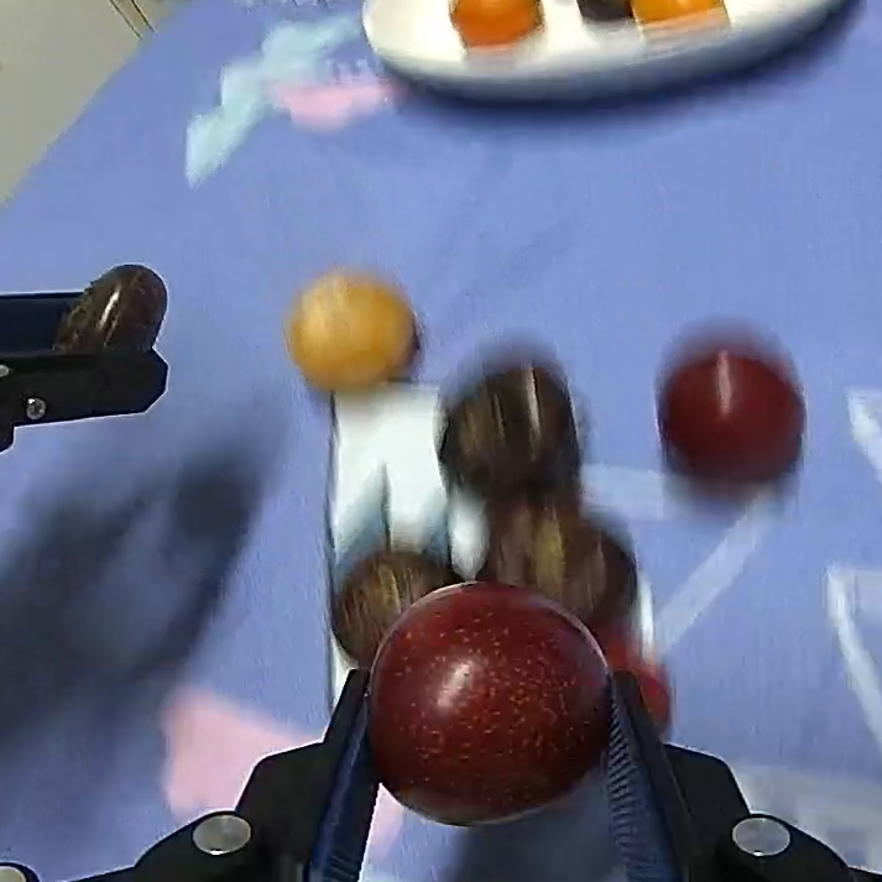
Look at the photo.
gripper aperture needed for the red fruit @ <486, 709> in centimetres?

Around 3.3cm across.

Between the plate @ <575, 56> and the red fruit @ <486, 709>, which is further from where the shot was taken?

That's the plate.

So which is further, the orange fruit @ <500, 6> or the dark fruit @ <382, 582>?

The orange fruit is further away.

